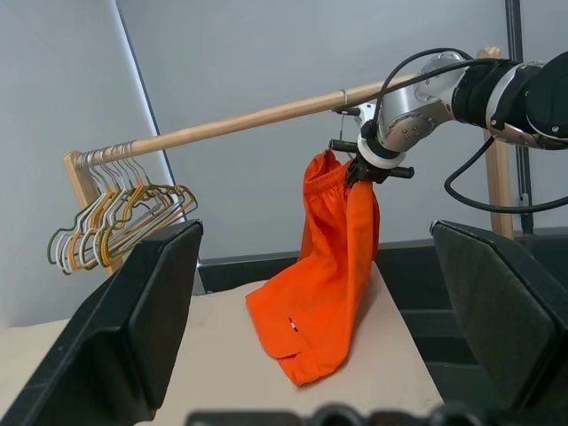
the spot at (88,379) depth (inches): 2.4
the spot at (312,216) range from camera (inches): 23.6
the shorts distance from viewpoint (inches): 22.2
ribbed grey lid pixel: Ribbed grey lid not visible
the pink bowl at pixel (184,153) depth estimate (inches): No pink bowl in this image
